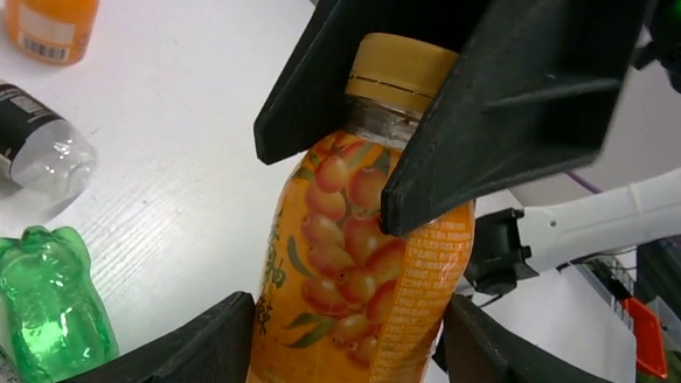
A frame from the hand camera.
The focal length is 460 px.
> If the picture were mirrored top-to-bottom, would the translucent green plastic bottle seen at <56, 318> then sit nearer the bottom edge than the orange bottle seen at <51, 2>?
no
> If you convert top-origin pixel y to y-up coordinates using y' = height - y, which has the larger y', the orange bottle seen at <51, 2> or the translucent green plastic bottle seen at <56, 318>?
the orange bottle
